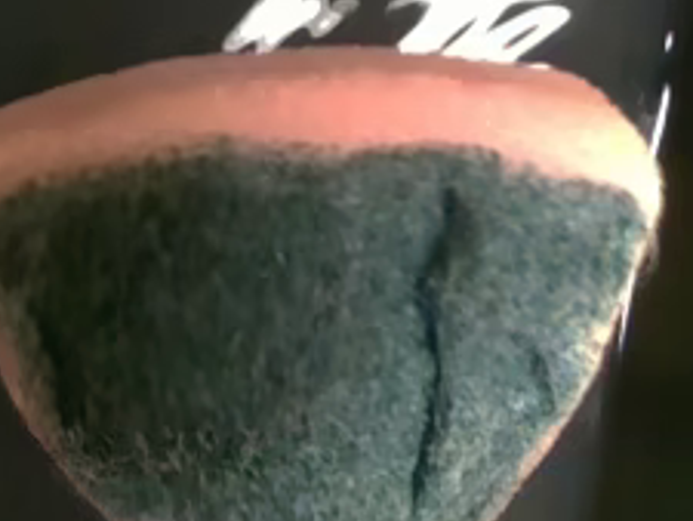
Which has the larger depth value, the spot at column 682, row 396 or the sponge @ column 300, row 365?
The spot at column 682, row 396
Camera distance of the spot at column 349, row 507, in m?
0.073 metres
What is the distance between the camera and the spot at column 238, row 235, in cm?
6.8 centimetres
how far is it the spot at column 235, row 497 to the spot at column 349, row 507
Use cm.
0.8 centimetres
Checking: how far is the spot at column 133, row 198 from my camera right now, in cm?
6.8 centimetres
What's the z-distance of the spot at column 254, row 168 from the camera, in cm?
6.8 centimetres
